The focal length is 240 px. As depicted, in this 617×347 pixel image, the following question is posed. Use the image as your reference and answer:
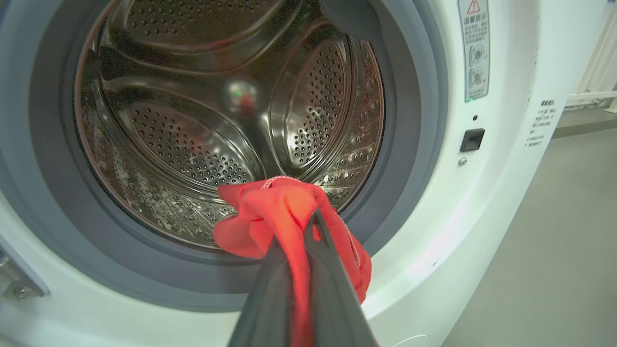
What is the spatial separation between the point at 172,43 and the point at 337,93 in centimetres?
27.6

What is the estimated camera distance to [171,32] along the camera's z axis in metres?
0.337

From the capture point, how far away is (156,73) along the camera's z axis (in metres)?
0.356

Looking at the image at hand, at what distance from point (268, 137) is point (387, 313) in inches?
13.32

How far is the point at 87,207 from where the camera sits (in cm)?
16.9

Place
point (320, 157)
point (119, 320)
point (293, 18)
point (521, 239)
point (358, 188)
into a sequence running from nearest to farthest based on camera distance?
point (119, 320), point (358, 188), point (293, 18), point (320, 157), point (521, 239)

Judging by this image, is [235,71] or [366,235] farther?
[235,71]

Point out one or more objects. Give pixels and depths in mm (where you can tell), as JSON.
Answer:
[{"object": "garment", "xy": [269, 212]}, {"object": "drum", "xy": [202, 111], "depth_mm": 405}]

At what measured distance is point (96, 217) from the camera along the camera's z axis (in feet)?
0.576

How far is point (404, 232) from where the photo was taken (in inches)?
9.98

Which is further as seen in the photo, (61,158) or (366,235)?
(366,235)

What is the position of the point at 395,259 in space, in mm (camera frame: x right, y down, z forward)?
(102, 106, 273)

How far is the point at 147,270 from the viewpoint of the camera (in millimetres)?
197

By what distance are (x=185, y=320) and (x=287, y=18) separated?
0.425 m

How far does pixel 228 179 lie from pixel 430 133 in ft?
1.230

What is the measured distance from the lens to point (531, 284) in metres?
0.534

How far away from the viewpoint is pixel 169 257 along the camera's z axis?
231mm

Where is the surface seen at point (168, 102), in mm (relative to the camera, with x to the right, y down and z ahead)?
(-227, -106, 383)
